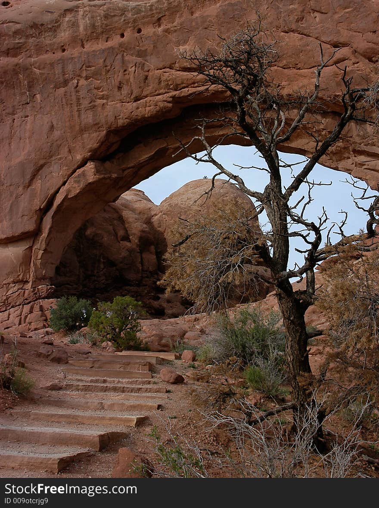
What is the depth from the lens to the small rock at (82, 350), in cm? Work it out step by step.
Edge pixels: (72, 349), (91, 351)
Physical size across the line of sight ~ 41.6 cm
Size in the image = sqrt((91 - 72)**2 + (351 - 349)**2) = 19 px
Focal length ~ 430 px
Distance = focal length * physical size / size in the image = 430 * 41.6 / 19 = 941.5 cm
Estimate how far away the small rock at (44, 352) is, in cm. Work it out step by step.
Edge pixels: (37, 352), (53, 352)
Physical size across the line of sight ~ 33.1 cm
Size in the image = 53 - 37 = 16 px
Distance = focal length * physical size / size in the image = 430 * 33.1 / 16 = 889.6 cm
